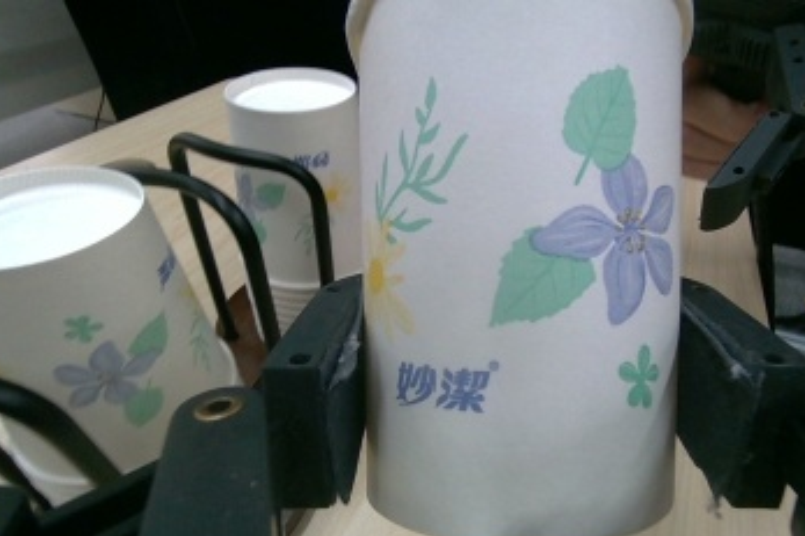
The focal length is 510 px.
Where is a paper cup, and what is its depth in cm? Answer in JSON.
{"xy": [520, 91], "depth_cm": 6.9}
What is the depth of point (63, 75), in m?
1.483
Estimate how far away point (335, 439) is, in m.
0.072
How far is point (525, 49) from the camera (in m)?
0.069
